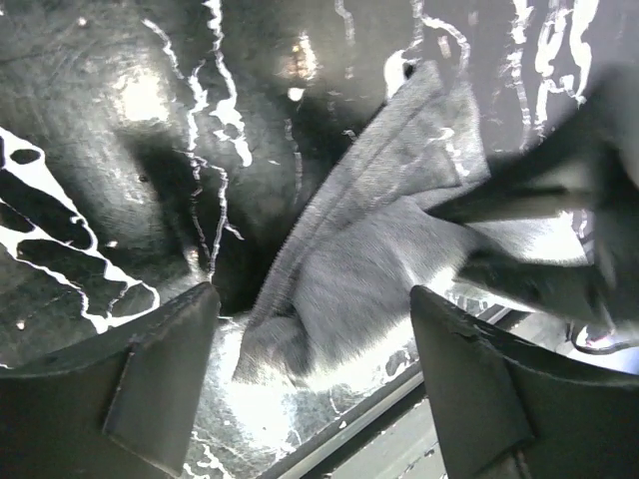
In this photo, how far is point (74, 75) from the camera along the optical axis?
0.117 m

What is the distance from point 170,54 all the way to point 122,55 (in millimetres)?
15

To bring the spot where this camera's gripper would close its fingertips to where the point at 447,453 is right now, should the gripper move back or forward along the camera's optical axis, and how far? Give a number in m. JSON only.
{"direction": "back", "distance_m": 0.041}

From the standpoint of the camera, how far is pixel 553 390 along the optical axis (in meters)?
0.062

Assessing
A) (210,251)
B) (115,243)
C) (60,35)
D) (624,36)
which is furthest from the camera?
(624,36)

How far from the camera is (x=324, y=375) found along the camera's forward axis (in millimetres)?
143

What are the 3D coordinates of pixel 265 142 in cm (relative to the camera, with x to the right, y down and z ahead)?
(-2.3, -4.1, 15.9)

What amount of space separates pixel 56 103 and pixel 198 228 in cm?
6.1

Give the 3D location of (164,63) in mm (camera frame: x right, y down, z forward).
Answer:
(-53, -60, 130)

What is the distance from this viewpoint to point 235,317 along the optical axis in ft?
0.588

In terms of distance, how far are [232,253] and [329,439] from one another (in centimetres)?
15.8

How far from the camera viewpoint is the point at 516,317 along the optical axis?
0.351 m

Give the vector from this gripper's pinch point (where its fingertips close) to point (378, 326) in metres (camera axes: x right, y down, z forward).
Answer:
(0.024, 0.013, 0.001)

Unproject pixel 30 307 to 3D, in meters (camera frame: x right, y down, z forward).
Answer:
(-0.099, 0.022, 0.131)

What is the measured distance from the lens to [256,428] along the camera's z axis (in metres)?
0.211

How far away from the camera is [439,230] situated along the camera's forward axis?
174 mm

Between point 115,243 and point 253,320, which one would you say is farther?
point 253,320

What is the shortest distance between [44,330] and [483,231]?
18.2 cm

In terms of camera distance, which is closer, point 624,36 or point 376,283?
point 376,283

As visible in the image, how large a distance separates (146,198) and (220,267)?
43mm

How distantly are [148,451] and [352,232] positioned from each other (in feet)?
0.391

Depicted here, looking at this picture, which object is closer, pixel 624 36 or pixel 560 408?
pixel 560 408

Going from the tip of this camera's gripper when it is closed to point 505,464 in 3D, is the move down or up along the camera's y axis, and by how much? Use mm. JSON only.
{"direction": "down", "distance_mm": 25}

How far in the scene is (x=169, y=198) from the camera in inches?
5.71

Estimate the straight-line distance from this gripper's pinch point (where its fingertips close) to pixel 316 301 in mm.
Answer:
9

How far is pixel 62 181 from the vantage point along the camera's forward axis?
12.4 cm

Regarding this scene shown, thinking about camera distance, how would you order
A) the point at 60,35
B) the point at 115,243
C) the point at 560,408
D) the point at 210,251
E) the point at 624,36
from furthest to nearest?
the point at 624,36 → the point at 210,251 → the point at 115,243 → the point at 60,35 → the point at 560,408
